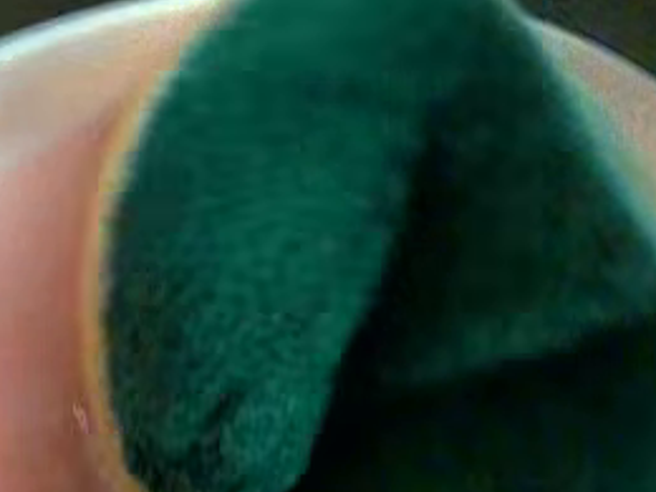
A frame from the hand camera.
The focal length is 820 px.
Query: distance camera the point at [140, 66]
[A] 5.9 cm
[B] 10.0 cm
Result: B
Query: The point at [215, 142] and the point at [563, 150]: which one is nearer to the camera?
[A] the point at [563, 150]
[B] the point at [215, 142]
Result: B
Query: Please estimate how far the point at [107, 200] lies from the point at [56, 11].
[A] 1.2 cm
[B] 2.3 cm
[C] 8.6 cm
[D] 4.5 cm
Result: B
Query: Who is nearer to the camera, the point at [56, 11] or the point at [445, 203]?
[A] the point at [445, 203]
[B] the point at [56, 11]
Result: B
Query: What's the z-distance of the point at [107, 200] from the camera?
[A] 4.5 cm
[B] 9.7 cm
Result: B
Query: What's the depth to the point at [258, 321]?
[A] 10.2 cm
[B] 20.2 cm
Result: A
